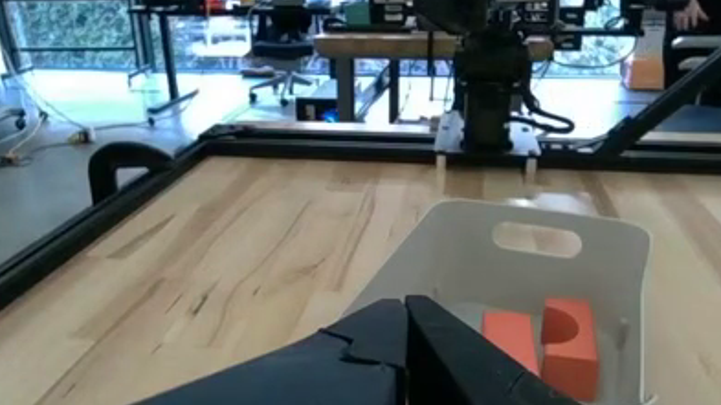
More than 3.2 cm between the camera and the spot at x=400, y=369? Yes
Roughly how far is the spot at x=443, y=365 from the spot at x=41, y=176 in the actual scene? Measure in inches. 143.0 in
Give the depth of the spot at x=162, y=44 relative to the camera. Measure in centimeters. 457.4 cm
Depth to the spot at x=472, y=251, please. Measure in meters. 0.415 m
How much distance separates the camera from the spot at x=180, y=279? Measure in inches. 19.1 in
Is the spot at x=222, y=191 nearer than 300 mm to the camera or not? No
